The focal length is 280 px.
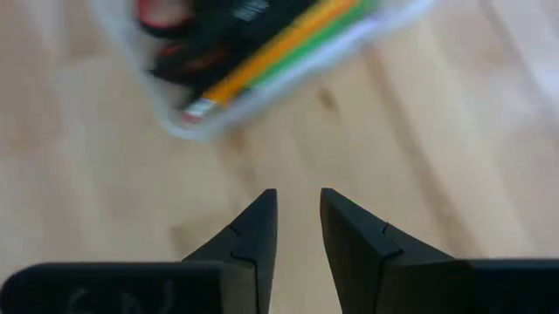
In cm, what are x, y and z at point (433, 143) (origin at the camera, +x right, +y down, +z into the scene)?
(10.7, -0.9, 19.4)

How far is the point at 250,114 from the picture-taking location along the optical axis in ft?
0.625

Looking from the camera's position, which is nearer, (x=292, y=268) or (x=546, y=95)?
(x=292, y=268)

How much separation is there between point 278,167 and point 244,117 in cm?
4.0

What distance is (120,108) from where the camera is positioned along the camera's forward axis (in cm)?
18.7

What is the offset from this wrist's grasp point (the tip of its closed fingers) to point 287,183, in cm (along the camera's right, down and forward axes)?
(-0.4, -0.1, 7.7)

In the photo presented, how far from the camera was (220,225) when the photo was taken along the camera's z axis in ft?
0.592

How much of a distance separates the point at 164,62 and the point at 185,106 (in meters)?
0.032

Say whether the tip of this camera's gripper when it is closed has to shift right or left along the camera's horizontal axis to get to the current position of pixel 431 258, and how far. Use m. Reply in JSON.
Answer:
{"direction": "right", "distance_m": 0.021}

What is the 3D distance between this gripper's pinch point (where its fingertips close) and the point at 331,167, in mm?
84

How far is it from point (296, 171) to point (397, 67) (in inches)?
4.07

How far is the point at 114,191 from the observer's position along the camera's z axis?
7.08 inches

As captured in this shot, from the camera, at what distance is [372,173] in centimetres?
18.9

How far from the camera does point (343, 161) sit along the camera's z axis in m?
0.190

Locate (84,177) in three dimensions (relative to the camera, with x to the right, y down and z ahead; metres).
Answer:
(-0.123, 0.013, 0.180)

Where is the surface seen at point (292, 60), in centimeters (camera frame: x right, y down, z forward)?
(1.0, -6.4, 18.9)

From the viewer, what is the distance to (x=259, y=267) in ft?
0.196

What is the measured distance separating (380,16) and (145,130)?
183mm

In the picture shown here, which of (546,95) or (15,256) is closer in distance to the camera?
(15,256)

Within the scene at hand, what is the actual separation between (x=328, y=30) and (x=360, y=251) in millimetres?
165

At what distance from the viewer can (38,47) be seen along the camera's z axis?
0.622 ft

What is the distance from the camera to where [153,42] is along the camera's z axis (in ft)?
0.621

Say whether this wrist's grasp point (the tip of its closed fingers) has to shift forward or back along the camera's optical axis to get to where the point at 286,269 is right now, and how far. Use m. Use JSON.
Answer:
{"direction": "forward", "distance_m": 0.070}

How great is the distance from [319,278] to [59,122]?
196 millimetres

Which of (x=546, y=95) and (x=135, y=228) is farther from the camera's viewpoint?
(x=546, y=95)
